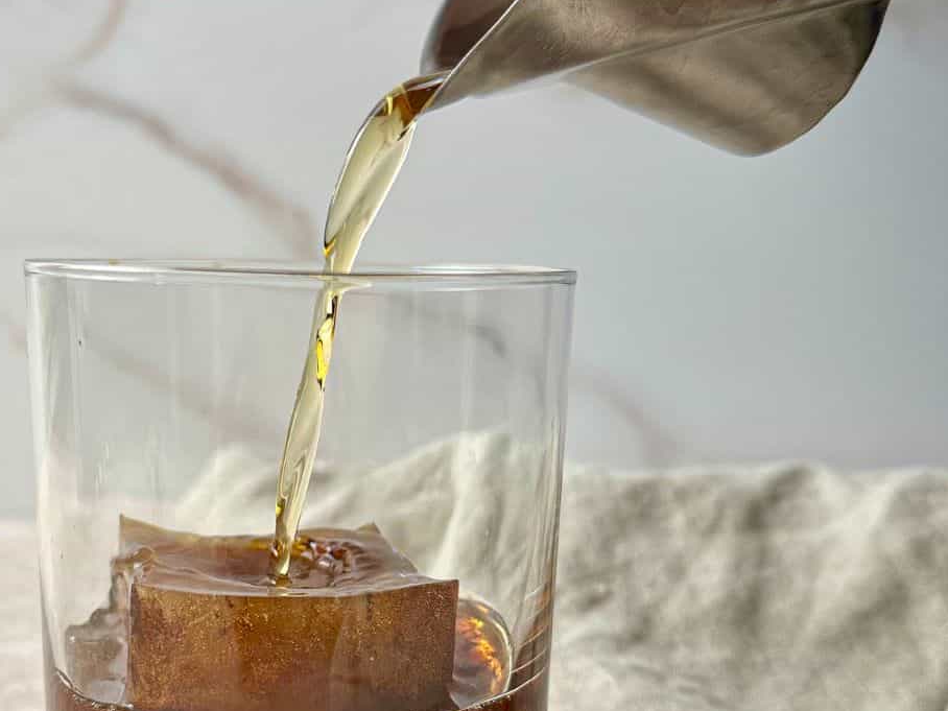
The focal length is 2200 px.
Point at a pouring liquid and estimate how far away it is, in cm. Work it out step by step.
Pixel: (341, 257)
Endpoints: (276, 583), (406, 81)
Apparent size = √((406 − 276)² + (583 − 81)²) = 519 px
Physical size ≈ 8.1 cm
Depth = focal length × physical size / apparent size = 2200 × 8.1 / 519 = 34.3 cm
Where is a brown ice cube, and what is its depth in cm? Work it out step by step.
Pixel: (283, 630)
Endpoints: (113, 602), (450, 646)
Apparent size = √((450 − 113)² + (646 − 602)²) = 340 px
Physical size ≈ 5.0 cm
Depth = focal length × physical size / apparent size = 2200 × 5.0 / 340 = 32.4 cm
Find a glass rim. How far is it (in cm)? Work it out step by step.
Pixel: (305, 274)
Endpoints: (24, 263), (575, 279)
Apparent size = √((575 − 24)² + (279 − 263)²) = 551 px
Physical size ≈ 8.2 cm
Depth = focal length × physical size / apparent size = 2200 × 8.2 / 551 = 32.7 cm
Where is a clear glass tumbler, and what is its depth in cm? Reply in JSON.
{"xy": [328, 672], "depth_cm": 32.0}
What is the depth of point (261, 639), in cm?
31.8
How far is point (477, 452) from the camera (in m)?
0.336
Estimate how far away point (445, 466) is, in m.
0.340
